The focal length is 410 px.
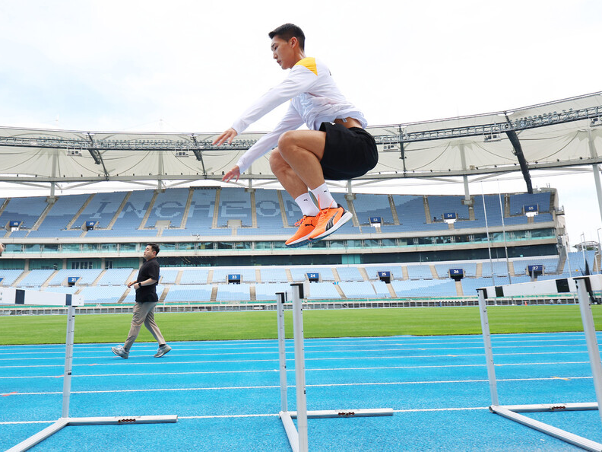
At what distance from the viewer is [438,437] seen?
3.59 m

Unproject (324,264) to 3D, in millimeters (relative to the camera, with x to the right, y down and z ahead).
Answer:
(2571, 4090, 43522)

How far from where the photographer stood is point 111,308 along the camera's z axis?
30.8m

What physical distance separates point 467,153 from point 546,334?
3248cm

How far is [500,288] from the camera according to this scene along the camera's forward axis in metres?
4.38

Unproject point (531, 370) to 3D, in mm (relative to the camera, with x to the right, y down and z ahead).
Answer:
(3767, 2362, 6598)

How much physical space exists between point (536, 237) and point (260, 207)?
1155 inches

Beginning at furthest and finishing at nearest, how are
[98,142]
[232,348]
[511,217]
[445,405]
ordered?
[511,217] > [98,142] > [232,348] > [445,405]

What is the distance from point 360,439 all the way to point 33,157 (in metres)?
46.1

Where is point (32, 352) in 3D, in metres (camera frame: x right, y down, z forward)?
(-6.51, 3.07, 10.03)

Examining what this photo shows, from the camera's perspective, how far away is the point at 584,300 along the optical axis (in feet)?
10.1

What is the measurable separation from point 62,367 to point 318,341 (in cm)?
609

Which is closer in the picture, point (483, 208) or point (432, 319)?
point (432, 319)

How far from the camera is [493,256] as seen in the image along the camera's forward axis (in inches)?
1657

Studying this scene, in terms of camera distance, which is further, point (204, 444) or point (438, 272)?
point (438, 272)

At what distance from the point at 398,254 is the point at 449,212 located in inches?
311

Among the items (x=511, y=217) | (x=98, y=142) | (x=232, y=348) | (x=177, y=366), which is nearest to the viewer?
(x=177, y=366)

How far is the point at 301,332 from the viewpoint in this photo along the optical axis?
9.76 ft

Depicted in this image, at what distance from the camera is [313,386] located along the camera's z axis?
5.84 meters

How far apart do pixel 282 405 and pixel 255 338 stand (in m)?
8.20

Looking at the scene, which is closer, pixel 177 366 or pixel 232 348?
pixel 177 366

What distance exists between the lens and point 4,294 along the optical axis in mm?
2822

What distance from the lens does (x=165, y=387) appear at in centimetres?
586
